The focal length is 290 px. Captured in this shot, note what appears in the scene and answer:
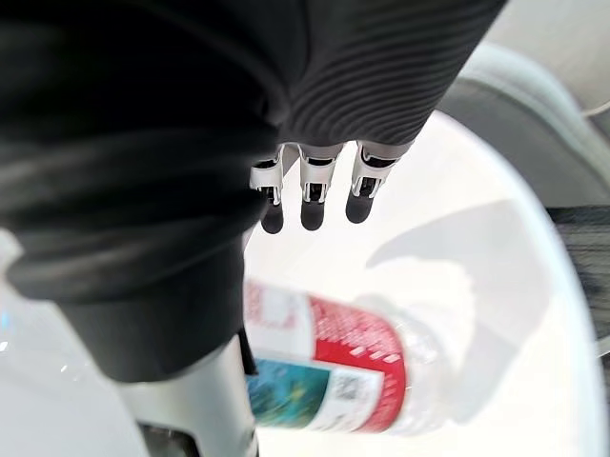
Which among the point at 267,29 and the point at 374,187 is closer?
the point at 267,29

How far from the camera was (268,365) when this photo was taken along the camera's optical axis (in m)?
0.119

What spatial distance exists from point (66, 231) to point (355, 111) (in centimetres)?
6.4

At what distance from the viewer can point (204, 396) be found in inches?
2.50

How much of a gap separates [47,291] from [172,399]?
32 mm

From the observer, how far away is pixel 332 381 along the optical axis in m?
0.129

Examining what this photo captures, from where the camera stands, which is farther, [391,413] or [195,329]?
[391,413]

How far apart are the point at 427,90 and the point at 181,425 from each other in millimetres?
93

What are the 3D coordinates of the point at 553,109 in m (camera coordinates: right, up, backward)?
(0.264, 0.134, -0.295)

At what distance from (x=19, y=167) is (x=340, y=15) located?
0.171ft

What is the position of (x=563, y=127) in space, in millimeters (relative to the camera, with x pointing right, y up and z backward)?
(285, 120, -305)

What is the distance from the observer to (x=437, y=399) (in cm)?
15.2

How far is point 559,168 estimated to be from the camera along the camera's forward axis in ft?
1.162

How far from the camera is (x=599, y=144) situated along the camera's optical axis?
33.0 centimetres

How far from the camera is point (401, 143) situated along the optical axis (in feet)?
0.304

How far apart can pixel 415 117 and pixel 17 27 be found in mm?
79

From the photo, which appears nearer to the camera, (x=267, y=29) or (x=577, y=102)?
(x=267, y=29)

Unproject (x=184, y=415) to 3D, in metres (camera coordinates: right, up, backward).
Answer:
(-0.025, -0.038, -0.062)

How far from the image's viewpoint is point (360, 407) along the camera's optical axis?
13.5 cm

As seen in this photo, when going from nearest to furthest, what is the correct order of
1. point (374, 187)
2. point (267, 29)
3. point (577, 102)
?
point (267, 29) → point (374, 187) → point (577, 102)

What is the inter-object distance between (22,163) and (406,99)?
0.073m

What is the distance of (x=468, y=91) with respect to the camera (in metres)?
0.290

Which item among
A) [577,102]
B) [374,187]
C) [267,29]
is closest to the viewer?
[267,29]
